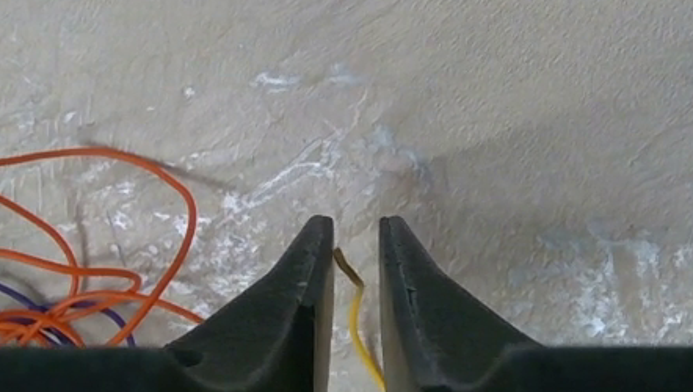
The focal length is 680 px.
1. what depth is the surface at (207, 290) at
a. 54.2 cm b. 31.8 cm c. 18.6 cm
c. 18.6 cm
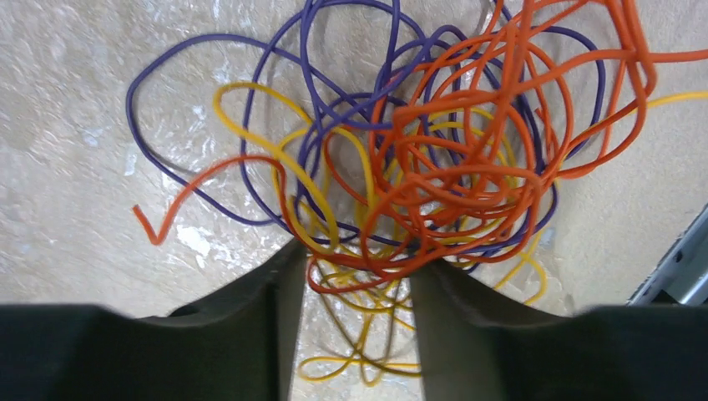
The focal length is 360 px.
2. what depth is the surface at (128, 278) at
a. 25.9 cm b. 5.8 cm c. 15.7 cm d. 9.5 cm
c. 15.7 cm
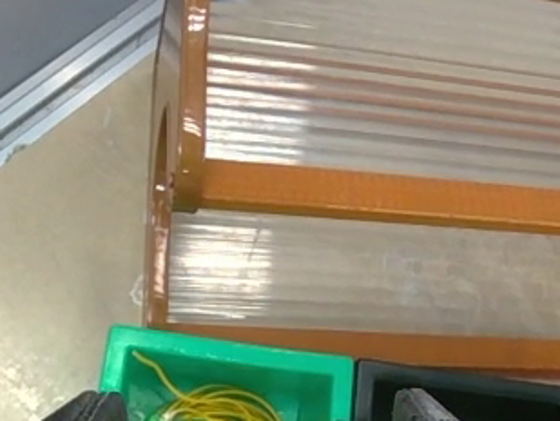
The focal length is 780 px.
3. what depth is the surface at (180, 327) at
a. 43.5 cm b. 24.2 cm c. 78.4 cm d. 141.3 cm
a. 43.5 cm
